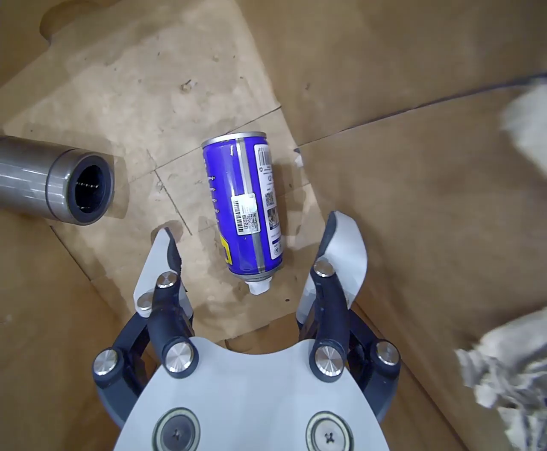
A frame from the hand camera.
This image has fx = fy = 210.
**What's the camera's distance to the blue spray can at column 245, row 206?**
11.7cm.

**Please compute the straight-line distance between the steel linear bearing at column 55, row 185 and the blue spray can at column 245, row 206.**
11.0cm.

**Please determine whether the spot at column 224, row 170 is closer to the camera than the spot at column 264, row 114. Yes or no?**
Yes.

